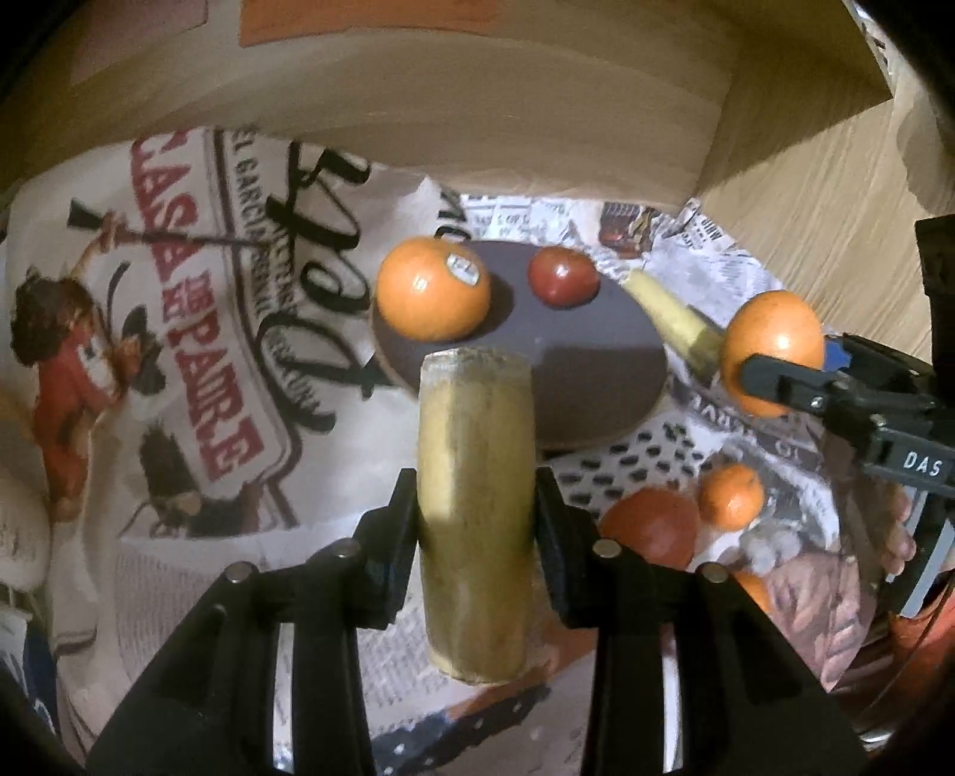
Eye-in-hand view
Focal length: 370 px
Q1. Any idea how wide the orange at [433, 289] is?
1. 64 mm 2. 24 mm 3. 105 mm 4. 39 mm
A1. 1

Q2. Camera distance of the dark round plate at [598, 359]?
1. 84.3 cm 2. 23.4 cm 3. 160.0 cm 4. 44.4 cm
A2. 2

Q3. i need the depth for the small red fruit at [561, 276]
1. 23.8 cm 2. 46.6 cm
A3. 1

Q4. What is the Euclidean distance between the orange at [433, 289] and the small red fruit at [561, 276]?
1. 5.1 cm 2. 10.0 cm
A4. 2

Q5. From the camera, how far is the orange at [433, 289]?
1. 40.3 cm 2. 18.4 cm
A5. 2

